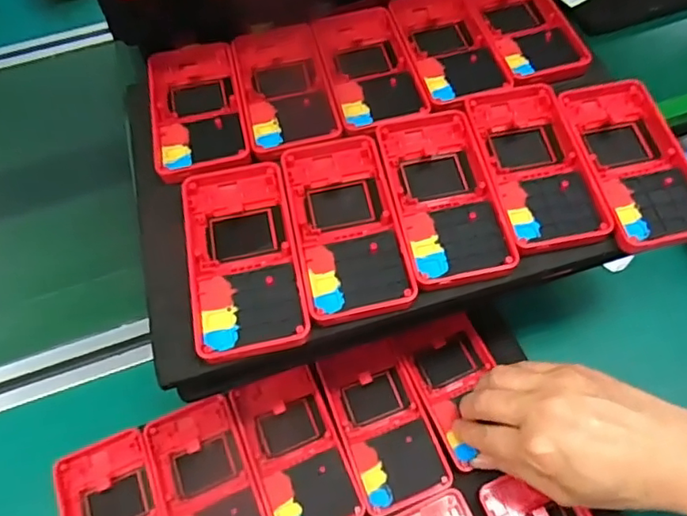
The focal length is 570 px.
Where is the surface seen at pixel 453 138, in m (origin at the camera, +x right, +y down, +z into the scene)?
(0.074, -0.080, 0.378)

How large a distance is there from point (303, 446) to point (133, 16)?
1.189 ft

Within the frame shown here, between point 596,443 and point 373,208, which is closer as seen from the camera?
point 596,443

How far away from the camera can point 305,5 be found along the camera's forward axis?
1.727 feet

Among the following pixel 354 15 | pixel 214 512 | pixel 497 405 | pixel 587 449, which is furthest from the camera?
pixel 354 15

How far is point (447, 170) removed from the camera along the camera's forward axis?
1.224 feet

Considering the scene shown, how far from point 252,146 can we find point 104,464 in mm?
252

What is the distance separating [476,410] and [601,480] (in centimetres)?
8.7

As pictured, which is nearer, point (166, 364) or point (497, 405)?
point (166, 364)

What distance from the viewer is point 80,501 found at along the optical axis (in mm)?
406

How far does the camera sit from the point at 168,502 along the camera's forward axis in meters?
0.396

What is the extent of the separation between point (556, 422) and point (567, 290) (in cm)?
18.7

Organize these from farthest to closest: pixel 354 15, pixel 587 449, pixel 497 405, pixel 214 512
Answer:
pixel 354 15 → pixel 214 512 → pixel 497 405 → pixel 587 449

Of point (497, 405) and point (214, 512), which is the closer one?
point (497, 405)

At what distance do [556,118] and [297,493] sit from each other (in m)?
0.310

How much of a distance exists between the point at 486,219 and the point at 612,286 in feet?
0.656

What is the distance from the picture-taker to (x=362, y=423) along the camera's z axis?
421mm

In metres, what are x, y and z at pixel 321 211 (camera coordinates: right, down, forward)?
(-0.014, -0.030, 0.365)

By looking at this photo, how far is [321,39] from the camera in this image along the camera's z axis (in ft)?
1.485

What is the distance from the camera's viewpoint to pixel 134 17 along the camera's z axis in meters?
0.467

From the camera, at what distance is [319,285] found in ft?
1.083

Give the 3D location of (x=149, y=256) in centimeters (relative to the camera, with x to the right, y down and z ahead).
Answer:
(-11.8, -0.1, 35.6)

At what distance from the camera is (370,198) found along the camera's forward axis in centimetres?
36.6
